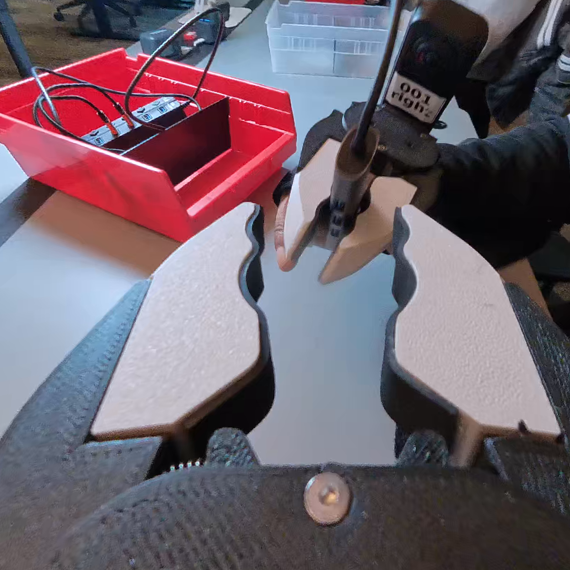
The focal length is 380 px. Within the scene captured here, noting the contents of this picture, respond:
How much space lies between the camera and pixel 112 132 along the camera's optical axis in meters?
0.494

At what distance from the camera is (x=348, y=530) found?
0.167ft

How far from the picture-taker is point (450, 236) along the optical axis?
0.340 ft

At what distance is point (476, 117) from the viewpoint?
0.968 m

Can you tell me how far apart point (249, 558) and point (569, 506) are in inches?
1.69

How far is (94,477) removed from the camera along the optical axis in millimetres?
63

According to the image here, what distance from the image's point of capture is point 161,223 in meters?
0.415

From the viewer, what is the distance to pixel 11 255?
42.8cm

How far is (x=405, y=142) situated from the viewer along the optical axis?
248 millimetres

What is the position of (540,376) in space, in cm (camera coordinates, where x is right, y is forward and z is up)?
(4.7, 6.8, -1.6)

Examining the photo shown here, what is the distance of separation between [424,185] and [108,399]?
22.2cm

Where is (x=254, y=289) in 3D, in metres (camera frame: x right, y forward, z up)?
(-0.007, 0.106, 0.000)

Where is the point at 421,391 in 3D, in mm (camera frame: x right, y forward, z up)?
(25, 68, -18)

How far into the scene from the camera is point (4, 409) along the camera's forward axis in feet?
1.065
